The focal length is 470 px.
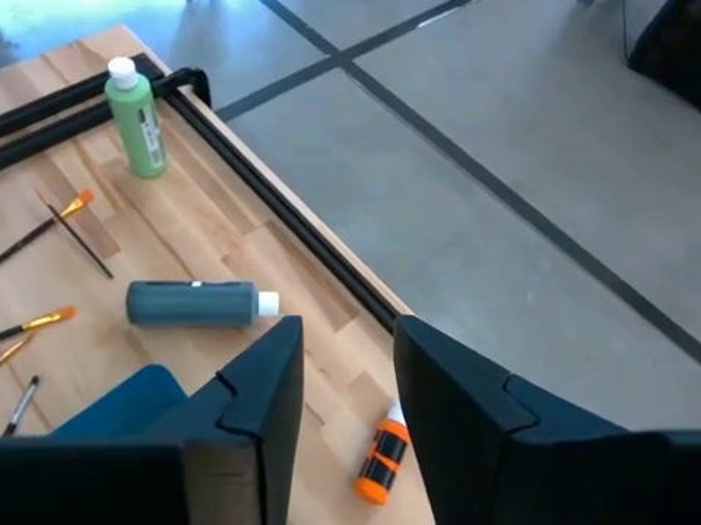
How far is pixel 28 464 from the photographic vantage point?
3.2 centimetres

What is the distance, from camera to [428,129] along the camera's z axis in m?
2.028

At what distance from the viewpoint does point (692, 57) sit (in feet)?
7.329

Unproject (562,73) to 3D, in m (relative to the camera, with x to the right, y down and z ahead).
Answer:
(1.021, -0.913, 2.351)

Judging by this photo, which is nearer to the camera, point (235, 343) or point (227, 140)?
point (235, 343)

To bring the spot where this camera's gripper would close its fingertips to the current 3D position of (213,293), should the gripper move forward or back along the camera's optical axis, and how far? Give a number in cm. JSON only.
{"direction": "forward", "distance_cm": 40.3}

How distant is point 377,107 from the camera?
2044 millimetres

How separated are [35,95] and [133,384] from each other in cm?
50.0

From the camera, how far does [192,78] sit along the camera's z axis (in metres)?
0.700

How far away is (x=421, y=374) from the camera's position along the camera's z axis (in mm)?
91

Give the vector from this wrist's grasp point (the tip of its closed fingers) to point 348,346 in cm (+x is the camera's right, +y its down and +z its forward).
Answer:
(-0.6, 8.0, 44.5)

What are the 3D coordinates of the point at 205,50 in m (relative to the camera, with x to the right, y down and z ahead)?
(-0.658, -0.961, 2.089)

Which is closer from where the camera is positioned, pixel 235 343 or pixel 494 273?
pixel 235 343

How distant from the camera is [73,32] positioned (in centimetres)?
202.6

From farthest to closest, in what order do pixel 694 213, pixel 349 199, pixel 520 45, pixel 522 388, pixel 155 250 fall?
pixel 520 45 > pixel 694 213 > pixel 349 199 > pixel 155 250 > pixel 522 388

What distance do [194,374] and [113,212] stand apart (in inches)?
9.72

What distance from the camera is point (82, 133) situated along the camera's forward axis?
648 mm

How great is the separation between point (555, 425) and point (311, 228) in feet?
1.860

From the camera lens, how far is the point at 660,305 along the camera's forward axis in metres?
1.746

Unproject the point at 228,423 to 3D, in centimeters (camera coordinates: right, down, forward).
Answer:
(-1.6, 2.0, 5.9)

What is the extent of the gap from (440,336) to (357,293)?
492mm

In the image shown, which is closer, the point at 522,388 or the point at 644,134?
the point at 522,388

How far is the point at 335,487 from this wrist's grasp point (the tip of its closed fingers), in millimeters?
425

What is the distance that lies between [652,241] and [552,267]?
0.459m

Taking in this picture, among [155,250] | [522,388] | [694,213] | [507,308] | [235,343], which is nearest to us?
[522,388]

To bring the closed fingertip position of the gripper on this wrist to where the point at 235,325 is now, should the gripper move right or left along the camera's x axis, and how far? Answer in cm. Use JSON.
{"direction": "left", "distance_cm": 13.2}

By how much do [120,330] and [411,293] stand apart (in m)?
1.179
